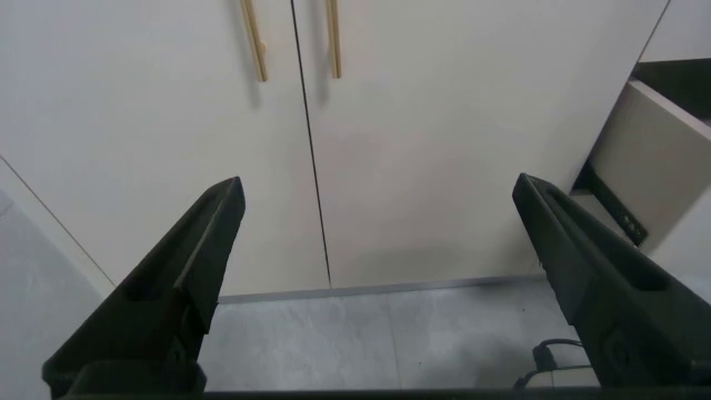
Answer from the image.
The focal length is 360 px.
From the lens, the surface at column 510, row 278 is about 82.4 cm away.
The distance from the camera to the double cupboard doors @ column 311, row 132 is 50.3 cm.
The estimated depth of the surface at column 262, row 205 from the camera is 60.5 cm.
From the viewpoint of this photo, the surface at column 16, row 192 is 53.5 cm away.
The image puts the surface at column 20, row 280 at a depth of 53.3 cm.
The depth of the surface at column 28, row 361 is 53.1 cm.
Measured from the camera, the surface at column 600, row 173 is 54.8 cm away.
